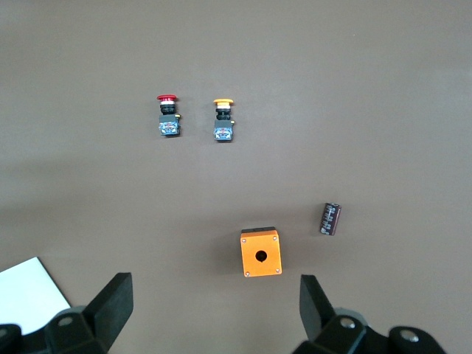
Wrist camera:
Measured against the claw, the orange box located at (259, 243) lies right.
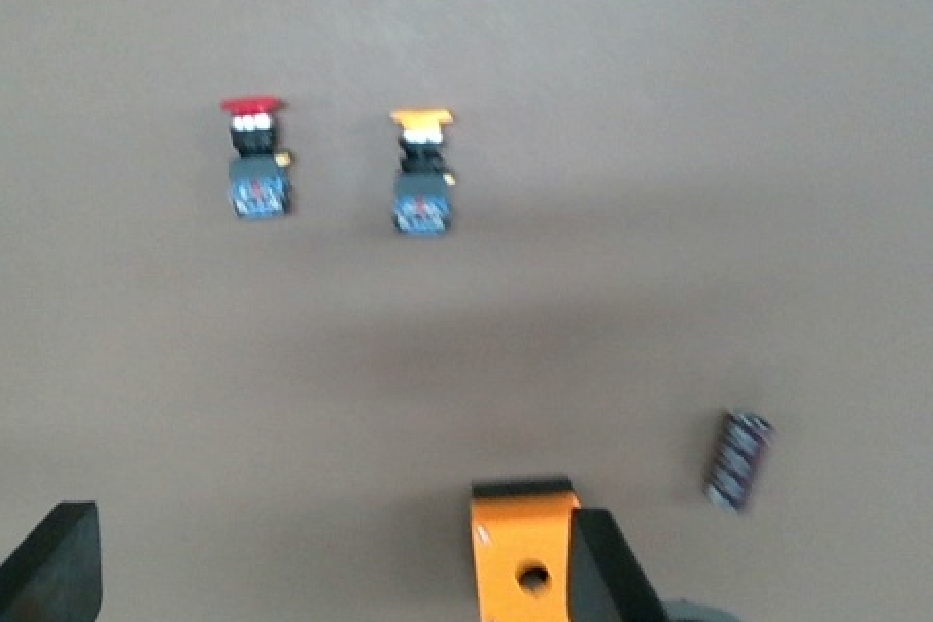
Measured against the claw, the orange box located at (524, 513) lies right.
